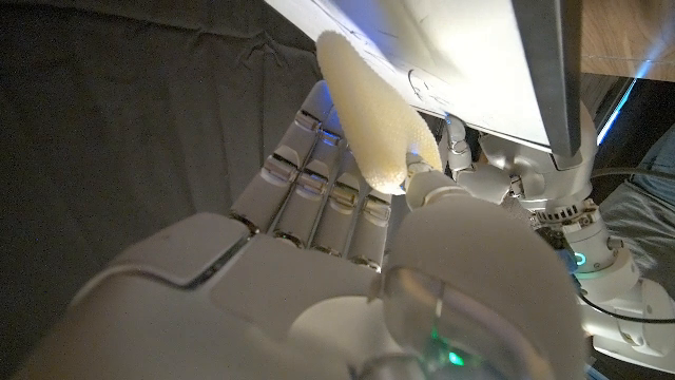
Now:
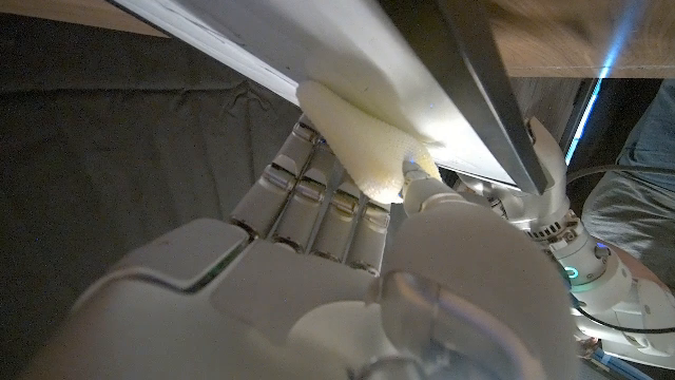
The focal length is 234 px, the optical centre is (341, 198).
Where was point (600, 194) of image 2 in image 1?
[609, 207]
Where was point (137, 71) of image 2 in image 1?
[154, 2]
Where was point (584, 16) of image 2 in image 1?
out of view
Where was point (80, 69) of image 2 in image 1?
out of view
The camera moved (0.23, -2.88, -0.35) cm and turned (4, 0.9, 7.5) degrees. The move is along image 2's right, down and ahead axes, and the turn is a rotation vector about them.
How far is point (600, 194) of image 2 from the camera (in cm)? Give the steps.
Same point in image 1: (609, 207)
Lens distortion: small
With the camera's turn undone = (609, 207) rotated by (-4, -0.9, -7.5) degrees = (601, 189)
Parallax in y = 189 - 194 = -5 px, too small to triangulate
Depth by eye ≈ 101.6 cm
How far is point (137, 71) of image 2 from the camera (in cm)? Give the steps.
Same point in image 1: (154, 2)
Lens distortion: small, but non-square pixels can throw off triangulation
Depth by eye ≈ 47.1 cm
